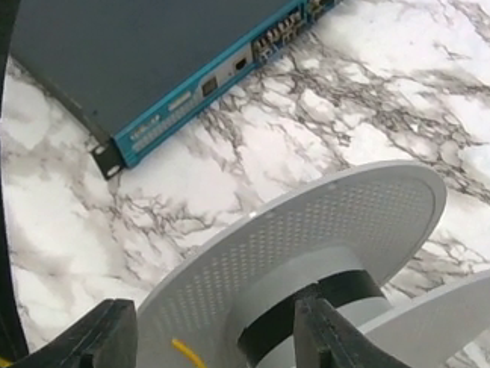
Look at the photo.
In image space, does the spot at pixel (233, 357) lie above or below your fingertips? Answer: below
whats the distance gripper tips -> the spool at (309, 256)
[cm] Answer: 15.3
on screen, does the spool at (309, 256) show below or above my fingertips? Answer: above
